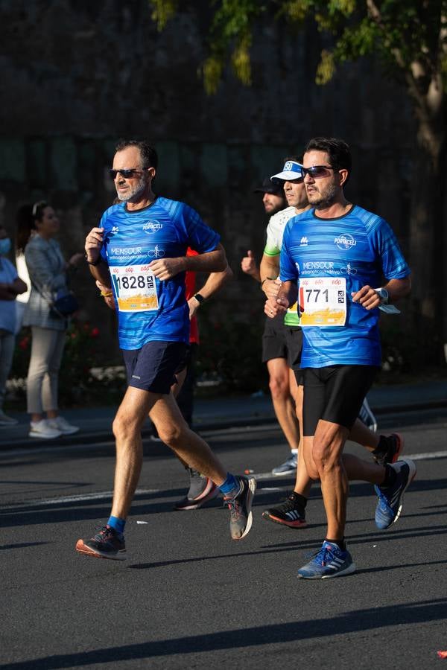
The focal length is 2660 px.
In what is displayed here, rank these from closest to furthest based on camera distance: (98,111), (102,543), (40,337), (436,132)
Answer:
(102,543) → (40,337) → (436,132) → (98,111)

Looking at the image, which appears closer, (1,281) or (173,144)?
(1,281)

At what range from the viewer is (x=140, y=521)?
610 inches

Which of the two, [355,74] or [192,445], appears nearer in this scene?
[192,445]

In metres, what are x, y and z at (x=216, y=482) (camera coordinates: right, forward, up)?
(-0.04, 14.16, -0.79)

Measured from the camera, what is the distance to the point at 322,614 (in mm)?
11047

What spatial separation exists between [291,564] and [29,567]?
129 cm

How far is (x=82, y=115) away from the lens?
158 feet

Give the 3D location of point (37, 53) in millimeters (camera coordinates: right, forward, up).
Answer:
(-3266, 46781, 4942)

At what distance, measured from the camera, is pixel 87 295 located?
35406 millimetres

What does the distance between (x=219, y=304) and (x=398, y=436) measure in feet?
74.6

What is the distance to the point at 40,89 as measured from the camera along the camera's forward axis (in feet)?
154

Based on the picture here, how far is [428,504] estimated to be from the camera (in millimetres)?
16266

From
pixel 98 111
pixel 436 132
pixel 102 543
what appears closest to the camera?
pixel 102 543

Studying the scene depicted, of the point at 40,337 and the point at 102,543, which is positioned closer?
the point at 102,543

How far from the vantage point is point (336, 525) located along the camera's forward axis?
41.2 ft

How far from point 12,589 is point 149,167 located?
2.64 metres

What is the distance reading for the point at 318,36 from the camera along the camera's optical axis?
5122 centimetres

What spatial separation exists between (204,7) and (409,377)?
17.7 meters

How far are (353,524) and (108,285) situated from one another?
2.08 metres

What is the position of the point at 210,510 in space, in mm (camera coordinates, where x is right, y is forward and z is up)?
(-80, 16250, -1071)

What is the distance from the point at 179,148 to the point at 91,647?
28.3 metres

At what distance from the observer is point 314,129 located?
51906 mm
